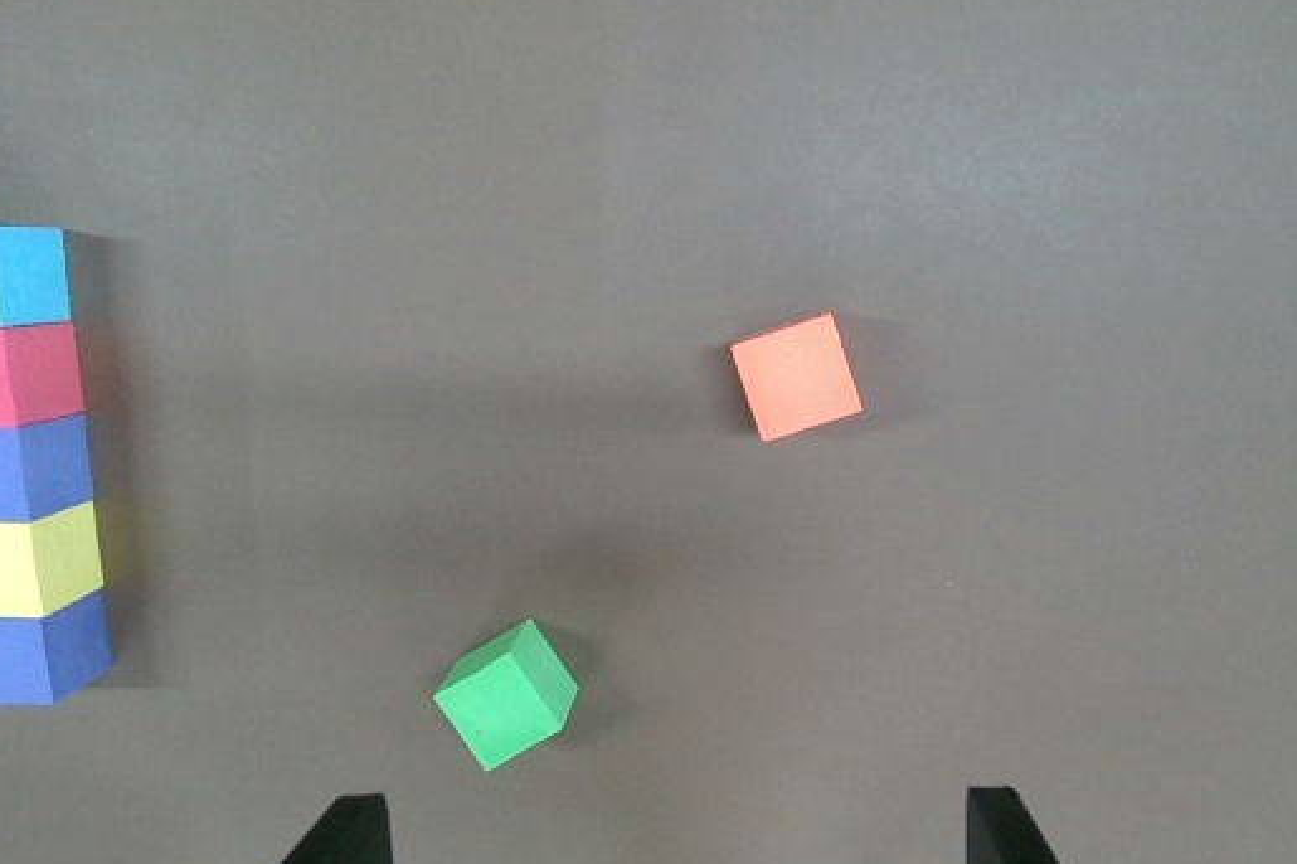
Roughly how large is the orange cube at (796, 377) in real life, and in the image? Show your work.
True size: about 6.2 cm
Edge pixels: (747, 393), (848, 361)
Size in pixels = sqrt((848 - 747)^2 + (393 - 361)^2) = 106 px
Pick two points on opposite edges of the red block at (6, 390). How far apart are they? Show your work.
True size: about 5.9 cm
Edge pixels: (4, 328), (8, 426)
Size in pixels = sqrt((8 - 4)^2 + (426 - 328)^2) = 98 px
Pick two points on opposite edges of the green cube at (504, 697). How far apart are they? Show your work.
True size: about 7.7 cm
Edge pixels: (457, 729), (560, 661)
Size in pixels = sqrt((560 - 457)^2 + (729 - 661)^2) = 123 px
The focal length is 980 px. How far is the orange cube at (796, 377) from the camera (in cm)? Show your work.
Distance = focal length * true size / size in pixels = 980 * 6.2 / 106 = 57.3 cm
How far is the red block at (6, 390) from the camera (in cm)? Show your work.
Distance = focal length * true size / size in pixels = 980 * 5.9 / 98 = 59.0 cm
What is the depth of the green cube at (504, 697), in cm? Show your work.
Distance = focal length * true size / size in pixels = 980 * 7.7 / 123 = 61.3 cm
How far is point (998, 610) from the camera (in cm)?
65.7
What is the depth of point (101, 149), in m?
0.61
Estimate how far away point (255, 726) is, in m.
0.69
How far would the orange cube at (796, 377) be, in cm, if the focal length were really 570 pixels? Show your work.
Distance = focal length * true size / size in pixels = 570 * 6.2 / 106 = 33.3 cm
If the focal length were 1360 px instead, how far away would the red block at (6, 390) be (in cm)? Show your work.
Distance = focal length * true size / size in pixels = 1360 * 5.9 / 98 = 81.9 cm
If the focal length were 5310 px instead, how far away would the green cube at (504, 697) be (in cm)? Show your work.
Distance = focal length * true size / size in pixels = 5310 * 7.7 / 123 = 332.4 cm
